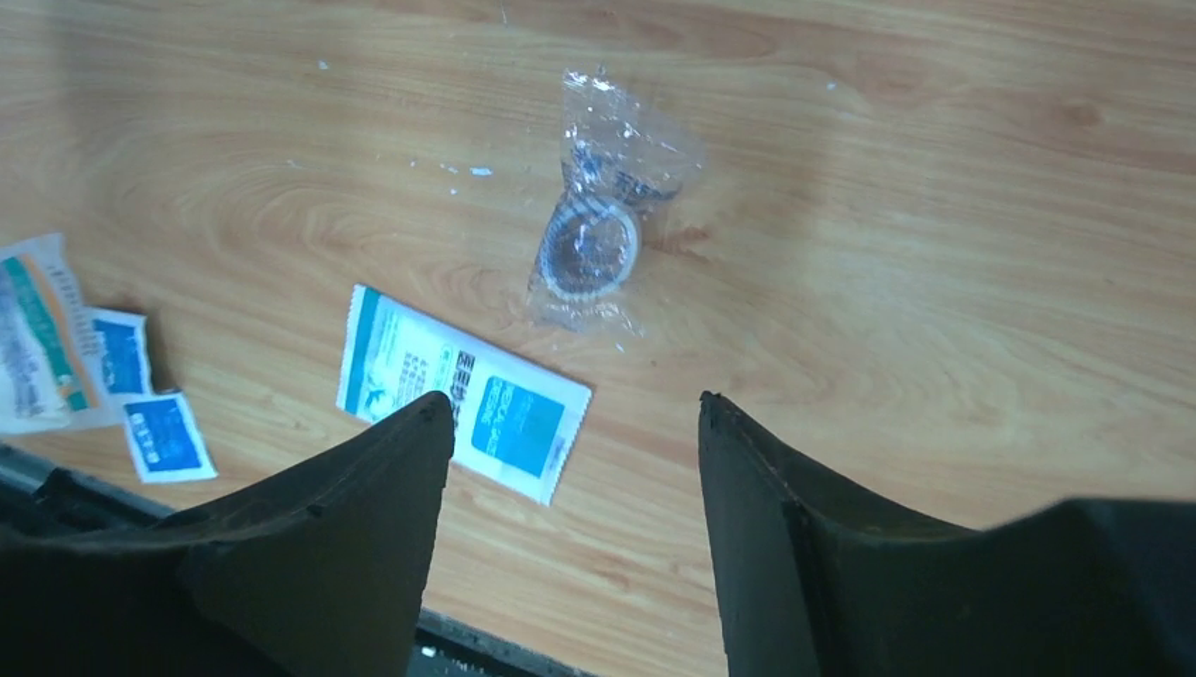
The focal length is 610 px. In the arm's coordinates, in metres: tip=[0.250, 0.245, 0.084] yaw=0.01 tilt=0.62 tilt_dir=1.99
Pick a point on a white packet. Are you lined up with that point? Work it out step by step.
White packet: at (51, 351)
Spot straight below the gripper: (632, 325)
Offset right in the picture ≈ -0.297 m
Offset up in the picture ≈ -0.036 m
Picture right, in the arm's axes = (cos(yaw), sin(yaw)) = (cos(0.01), sin(0.01)) = (1.000, 0.010)
Picture up, in the arm's axes = (-sin(yaw), cos(yaw)) = (-0.010, 1.000)
Move = offset right * picture right + offset up * picture up = -0.297 * (1.000, 0.010) + (-0.036) * (-0.010, 1.000) = (-0.297, -0.039) m
New position = tip + move = (0.250, 0.245) + (-0.297, -0.039) = (-0.047, 0.206) m
Length of the move = sqrt((-0.297)^2 + (-0.039)^2) = 0.300 m
Lined up (within 0.02 m)? 0.300 >= 0.02, so no
